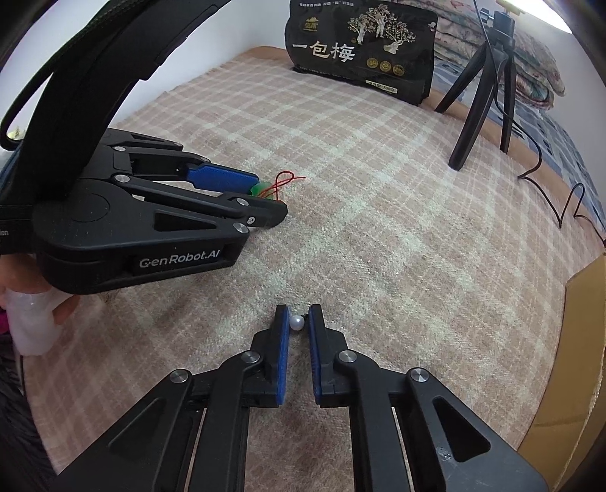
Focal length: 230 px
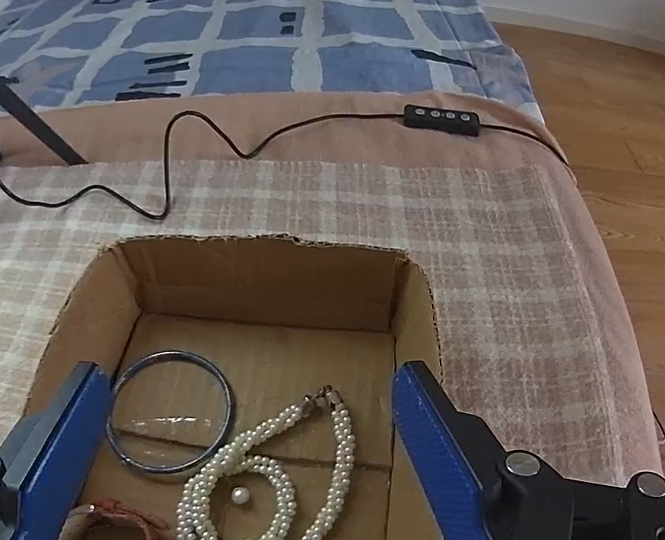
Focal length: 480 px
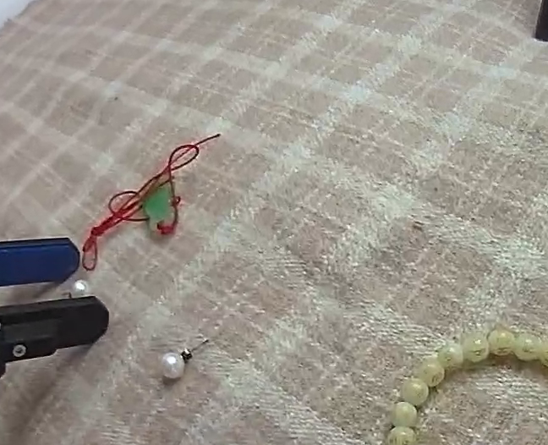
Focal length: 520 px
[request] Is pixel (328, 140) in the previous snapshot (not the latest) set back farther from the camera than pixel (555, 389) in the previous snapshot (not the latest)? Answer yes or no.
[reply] Yes
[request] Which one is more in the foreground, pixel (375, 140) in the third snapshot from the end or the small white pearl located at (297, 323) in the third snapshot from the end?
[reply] The small white pearl located at (297, 323) in the third snapshot from the end
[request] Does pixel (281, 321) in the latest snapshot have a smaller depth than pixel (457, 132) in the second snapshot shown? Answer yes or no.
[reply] Yes
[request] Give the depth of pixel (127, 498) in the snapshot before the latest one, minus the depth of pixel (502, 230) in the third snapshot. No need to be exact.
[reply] 5 centimetres
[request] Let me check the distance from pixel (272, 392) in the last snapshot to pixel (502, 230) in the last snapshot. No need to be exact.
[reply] Around 9 centimetres
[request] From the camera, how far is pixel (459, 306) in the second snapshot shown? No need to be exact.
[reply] Around 29 centimetres
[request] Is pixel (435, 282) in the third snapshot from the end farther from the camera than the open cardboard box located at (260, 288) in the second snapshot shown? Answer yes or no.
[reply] No
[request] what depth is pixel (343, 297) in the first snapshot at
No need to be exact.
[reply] Around 13 centimetres
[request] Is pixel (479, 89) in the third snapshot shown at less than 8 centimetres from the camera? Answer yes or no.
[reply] No
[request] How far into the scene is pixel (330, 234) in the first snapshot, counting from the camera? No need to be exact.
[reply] Around 15 centimetres
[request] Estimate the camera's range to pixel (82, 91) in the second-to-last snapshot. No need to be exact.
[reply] Around 50 centimetres
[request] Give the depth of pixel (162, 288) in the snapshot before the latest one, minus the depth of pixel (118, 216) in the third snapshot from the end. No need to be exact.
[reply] 21 centimetres
